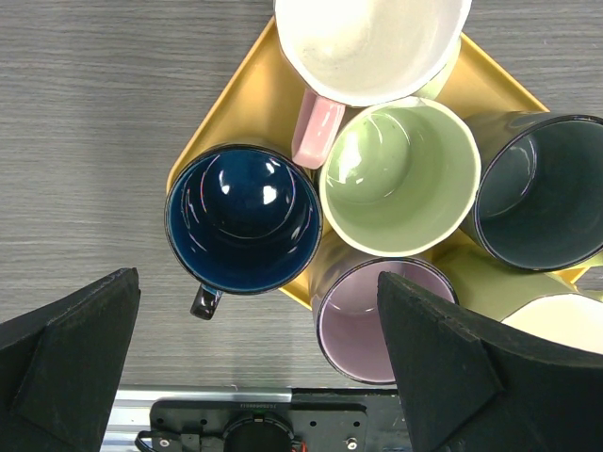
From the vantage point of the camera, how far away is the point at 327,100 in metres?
0.198

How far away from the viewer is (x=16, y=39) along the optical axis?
0.863ft

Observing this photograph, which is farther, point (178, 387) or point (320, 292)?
point (178, 387)

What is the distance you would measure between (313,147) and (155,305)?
0.698ft

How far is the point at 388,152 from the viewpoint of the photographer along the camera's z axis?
0.304 metres

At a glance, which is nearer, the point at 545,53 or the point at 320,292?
the point at 320,292

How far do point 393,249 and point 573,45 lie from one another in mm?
202

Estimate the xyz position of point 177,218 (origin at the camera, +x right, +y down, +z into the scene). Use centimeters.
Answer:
(-7.2, -0.4, 23.2)

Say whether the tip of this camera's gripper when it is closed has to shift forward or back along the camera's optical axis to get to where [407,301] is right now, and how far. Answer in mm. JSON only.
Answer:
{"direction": "back", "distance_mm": 28}

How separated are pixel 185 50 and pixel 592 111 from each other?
0.973ft

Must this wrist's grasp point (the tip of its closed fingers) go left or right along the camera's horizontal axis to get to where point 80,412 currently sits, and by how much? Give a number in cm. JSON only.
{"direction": "left", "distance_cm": 3.9}

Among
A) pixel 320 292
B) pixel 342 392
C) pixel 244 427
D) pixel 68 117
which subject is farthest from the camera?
pixel 342 392

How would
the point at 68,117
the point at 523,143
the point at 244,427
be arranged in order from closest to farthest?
the point at 68,117 → the point at 523,143 → the point at 244,427

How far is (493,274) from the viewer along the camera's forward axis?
0.268 m

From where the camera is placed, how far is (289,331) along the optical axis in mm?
354

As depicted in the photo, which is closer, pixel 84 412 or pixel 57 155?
pixel 84 412

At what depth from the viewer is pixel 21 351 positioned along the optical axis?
0.073 meters

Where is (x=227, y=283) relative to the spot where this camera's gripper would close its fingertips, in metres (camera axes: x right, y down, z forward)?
(-0.028, 0.016, 0.094)

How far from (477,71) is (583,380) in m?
0.285

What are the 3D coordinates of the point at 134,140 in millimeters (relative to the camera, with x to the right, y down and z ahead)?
(-124, -63, 292)

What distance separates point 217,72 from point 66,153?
0.129 m

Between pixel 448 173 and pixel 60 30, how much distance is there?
0.274 metres

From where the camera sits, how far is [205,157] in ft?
0.704

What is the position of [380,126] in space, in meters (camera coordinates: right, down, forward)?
(0.055, -0.070, 0.295)

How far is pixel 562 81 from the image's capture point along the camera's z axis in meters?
0.306

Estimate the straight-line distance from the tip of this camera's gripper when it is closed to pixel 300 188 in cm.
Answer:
13.8

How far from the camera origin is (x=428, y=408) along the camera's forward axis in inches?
4.17
